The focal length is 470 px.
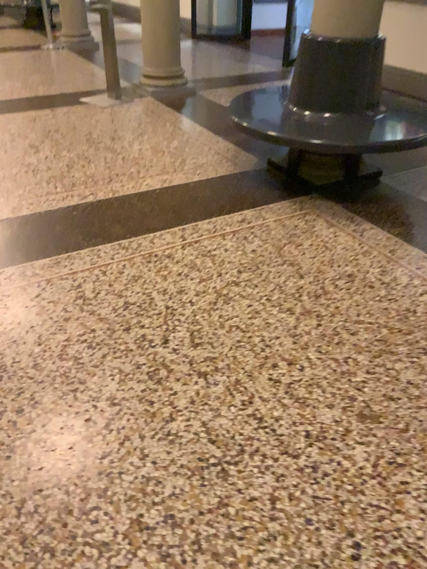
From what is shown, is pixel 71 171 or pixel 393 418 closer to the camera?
pixel 393 418

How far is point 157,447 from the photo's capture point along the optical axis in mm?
1450

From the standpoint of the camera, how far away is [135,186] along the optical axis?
3.00 metres

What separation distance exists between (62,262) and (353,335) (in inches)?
54.4

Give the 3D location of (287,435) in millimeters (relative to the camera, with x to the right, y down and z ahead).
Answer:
(234, 495, 1493)

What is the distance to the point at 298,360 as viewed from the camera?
1764 mm

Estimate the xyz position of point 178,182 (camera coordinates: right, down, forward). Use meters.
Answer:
(-0.22, -0.62, 3.07)

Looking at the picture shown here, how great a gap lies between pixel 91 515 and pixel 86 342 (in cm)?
69

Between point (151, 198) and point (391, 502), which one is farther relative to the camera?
point (151, 198)

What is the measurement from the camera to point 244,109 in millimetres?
2953

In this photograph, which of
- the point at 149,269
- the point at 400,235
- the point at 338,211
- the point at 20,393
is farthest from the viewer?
the point at 338,211

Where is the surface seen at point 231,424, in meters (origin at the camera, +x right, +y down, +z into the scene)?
(0.06, 0.47, 1.52)

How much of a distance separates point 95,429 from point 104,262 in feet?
3.23

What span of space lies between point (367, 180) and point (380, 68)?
665 millimetres

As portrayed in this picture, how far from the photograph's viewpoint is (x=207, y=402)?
1598mm

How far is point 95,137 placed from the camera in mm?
3779

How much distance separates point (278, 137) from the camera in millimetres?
2660

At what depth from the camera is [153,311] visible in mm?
1992

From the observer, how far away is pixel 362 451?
1448 mm

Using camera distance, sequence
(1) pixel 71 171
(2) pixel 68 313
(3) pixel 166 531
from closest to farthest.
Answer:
(3) pixel 166 531 → (2) pixel 68 313 → (1) pixel 71 171

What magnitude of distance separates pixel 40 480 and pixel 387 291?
62.2 inches

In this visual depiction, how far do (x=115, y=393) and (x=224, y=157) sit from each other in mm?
2267

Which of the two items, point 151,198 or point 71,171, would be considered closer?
point 151,198
